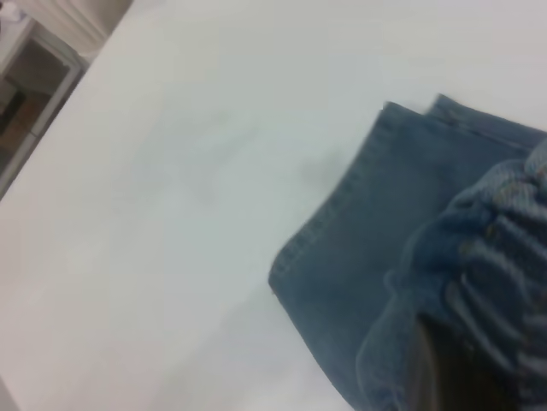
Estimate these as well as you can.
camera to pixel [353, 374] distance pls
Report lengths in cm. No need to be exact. 35
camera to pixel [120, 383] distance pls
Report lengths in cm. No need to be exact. 47
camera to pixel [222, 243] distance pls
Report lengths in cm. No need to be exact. 47
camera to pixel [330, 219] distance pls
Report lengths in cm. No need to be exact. 41
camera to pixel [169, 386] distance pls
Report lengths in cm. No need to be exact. 44
